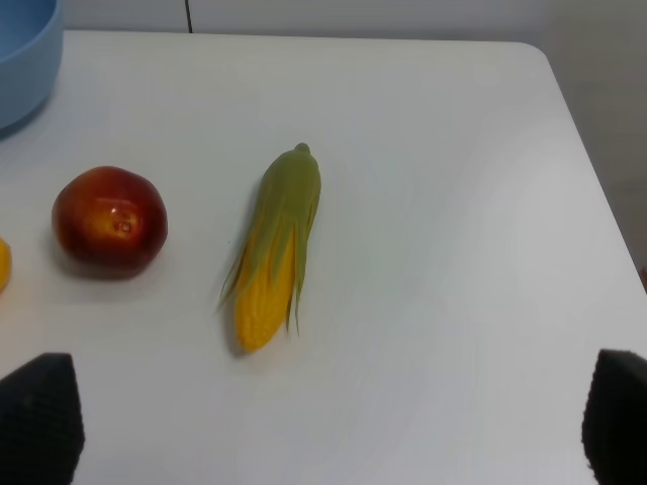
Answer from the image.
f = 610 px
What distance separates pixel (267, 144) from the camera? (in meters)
0.573 m.

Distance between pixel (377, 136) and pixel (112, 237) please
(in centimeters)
27.6 cm.

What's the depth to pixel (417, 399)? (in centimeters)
41.9 cm.

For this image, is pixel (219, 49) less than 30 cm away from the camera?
No.

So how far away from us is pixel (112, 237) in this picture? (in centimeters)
41.8 cm.

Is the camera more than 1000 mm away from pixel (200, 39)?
No.

